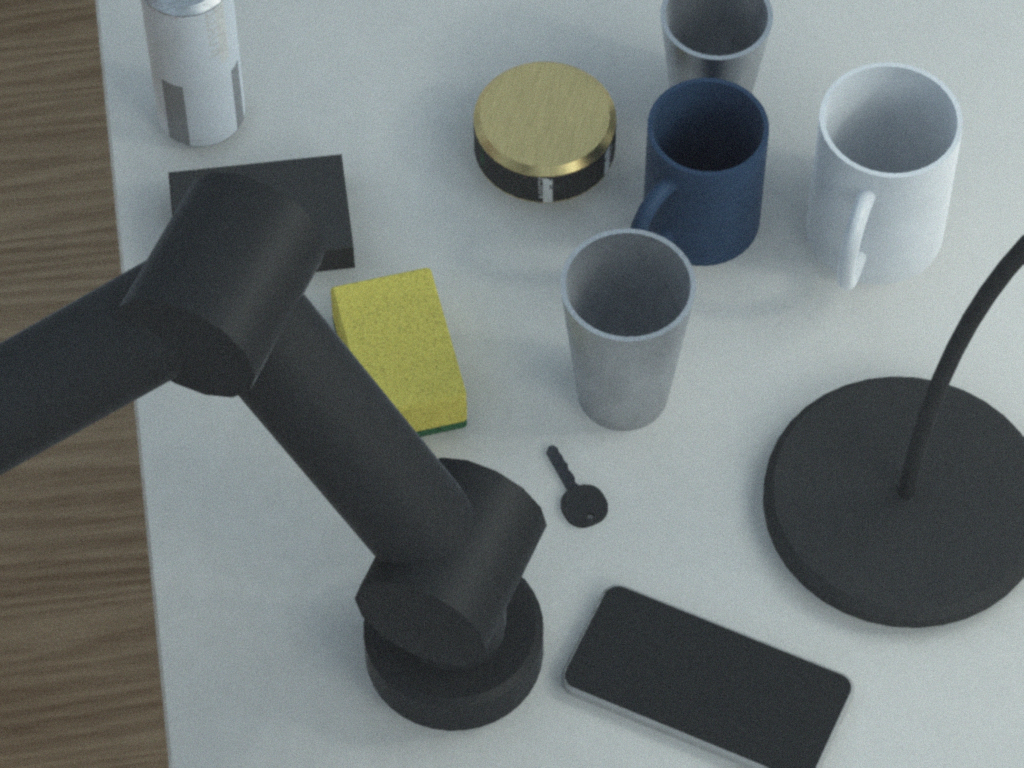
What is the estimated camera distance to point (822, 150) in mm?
1993

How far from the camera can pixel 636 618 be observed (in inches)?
76.03

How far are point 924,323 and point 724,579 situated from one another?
8.25 inches

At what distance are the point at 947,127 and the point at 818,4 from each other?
0.611ft

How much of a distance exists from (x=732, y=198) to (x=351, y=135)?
0.25 metres

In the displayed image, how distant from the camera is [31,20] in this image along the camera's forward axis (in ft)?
10.64

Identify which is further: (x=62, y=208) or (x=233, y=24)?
(x=62, y=208)

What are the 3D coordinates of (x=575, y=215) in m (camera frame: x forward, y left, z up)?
(2.086, -0.038, 0.100)

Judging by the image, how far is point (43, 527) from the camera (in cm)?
295.6

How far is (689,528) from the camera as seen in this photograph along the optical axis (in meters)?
1.97

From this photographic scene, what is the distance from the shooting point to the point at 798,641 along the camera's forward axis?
193.3cm

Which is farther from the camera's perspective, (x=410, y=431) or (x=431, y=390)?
(x=431, y=390)

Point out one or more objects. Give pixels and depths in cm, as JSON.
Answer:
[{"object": "cup", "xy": [626, 303], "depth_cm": 199.1}, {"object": "key", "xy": [578, 495], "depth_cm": 197.9}]

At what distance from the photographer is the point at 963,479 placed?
196.7 centimetres

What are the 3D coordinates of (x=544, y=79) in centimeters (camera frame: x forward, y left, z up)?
(209.6, -1.9, 18.2)

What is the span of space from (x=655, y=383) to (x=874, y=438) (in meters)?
0.13

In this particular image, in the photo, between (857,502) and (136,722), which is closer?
(857,502)

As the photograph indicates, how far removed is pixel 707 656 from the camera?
75.53 inches
